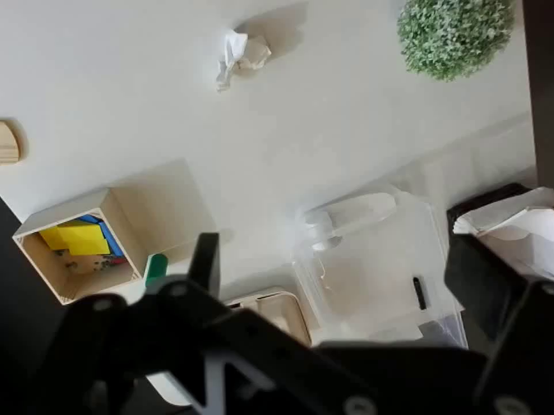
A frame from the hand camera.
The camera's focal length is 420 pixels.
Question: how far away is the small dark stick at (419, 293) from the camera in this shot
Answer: 30.1 inches

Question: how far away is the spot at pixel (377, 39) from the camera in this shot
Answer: 22.0 inches

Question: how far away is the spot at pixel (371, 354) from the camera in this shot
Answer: 3.8 inches

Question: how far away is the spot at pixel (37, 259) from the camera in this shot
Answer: 22.7 inches

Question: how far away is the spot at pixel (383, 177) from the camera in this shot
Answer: 25.9 inches

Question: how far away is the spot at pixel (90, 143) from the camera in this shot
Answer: 22.5 inches

